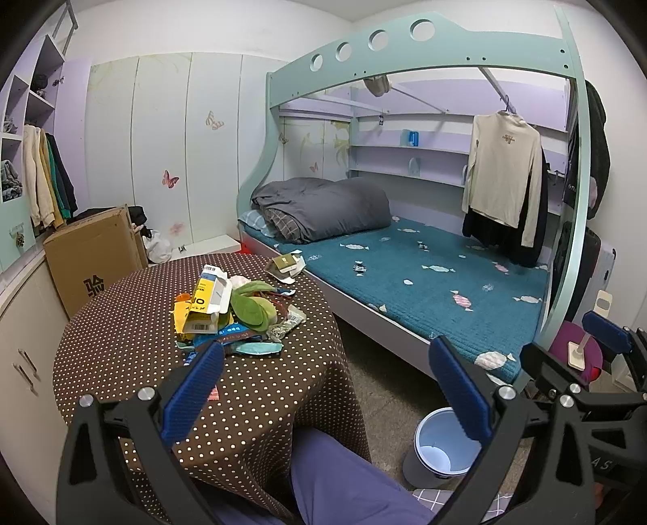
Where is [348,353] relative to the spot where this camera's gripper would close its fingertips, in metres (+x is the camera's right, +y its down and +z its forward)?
(0.116, 0.404, 1.111)

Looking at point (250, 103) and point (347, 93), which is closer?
point (250, 103)

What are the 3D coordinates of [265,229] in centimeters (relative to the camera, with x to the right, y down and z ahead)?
(-41.6, -27.1, 164.8)

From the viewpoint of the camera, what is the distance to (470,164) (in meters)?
1.080

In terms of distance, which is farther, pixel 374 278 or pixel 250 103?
pixel 250 103

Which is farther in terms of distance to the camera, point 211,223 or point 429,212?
point 429,212

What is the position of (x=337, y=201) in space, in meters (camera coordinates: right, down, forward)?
(0.073, -0.437, 1.565)

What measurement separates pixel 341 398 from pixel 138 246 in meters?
1.376

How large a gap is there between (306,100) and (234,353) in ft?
6.859

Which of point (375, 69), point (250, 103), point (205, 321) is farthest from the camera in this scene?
point (250, 103)

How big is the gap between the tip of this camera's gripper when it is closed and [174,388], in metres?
0.082

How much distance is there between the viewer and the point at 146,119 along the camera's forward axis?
1.094 meters

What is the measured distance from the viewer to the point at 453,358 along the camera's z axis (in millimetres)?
88

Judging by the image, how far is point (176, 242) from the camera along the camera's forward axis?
156.7 cm

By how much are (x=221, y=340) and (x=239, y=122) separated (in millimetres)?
1780

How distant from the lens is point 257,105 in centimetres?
154.9

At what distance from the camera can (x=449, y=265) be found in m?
1.211

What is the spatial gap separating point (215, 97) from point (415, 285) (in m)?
1.784

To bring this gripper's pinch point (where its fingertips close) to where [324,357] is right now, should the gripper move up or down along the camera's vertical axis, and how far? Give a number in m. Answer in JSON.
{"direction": "down", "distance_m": 0.082}

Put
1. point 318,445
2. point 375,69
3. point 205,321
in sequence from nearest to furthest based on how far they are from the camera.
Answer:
point 205,321, point 318,445, point 375,69

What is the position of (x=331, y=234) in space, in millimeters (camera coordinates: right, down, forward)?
(30, -218, 1545)

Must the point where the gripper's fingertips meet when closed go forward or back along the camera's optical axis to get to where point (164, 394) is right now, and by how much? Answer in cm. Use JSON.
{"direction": "back", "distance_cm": 6.5}

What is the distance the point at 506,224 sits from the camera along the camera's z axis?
3.383ft

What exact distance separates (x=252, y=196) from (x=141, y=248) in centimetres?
93.3

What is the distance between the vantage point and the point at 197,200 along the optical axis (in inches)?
61.79

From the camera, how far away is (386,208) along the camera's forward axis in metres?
1.771

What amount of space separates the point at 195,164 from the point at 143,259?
2.454 feet
